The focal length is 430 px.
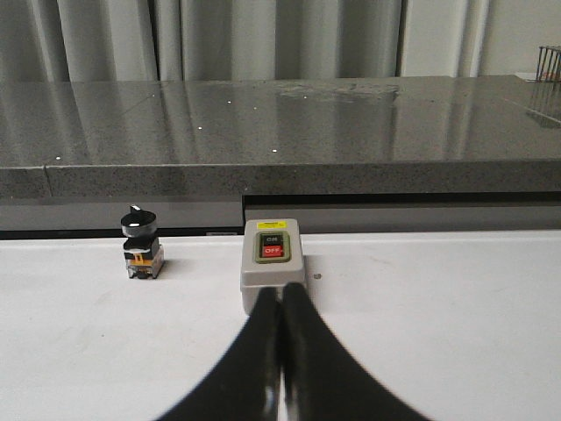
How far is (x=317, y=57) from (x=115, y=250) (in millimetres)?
766

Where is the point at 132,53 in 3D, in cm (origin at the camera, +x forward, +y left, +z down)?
(102.8, 34.2, -34.8)

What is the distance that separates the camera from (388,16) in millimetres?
1025

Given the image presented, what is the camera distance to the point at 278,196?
529 mm

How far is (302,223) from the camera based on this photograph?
0.54 metres

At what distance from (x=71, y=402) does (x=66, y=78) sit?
959mm

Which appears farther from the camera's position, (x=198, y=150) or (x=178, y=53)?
(x=178, y=53)

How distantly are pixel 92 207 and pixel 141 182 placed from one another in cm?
7.8

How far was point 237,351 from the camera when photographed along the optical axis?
8.0 centimetres

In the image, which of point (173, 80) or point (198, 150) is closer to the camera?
point (198, 150)

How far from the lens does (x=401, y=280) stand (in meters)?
0.45

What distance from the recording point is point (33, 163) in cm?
50.9

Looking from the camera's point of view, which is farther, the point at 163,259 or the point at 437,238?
the point at 437,238

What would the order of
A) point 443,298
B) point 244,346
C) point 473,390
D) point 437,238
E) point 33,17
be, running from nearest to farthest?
point 244,346 → point 473,390 → point 443,298 → point 437,238 → point 33,17

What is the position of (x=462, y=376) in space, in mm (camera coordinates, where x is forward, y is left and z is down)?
(330, -140, 134)

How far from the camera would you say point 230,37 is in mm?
1071

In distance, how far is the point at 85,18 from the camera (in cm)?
101.5

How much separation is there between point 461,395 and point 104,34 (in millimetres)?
1061

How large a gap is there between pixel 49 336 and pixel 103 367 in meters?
0.07

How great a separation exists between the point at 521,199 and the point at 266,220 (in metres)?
0.31

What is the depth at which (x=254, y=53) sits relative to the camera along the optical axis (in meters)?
1.06

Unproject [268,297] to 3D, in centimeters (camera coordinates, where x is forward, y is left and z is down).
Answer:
(10.3, 0.2, 2.3)

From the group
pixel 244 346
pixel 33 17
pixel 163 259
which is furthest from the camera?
pixel 33 17
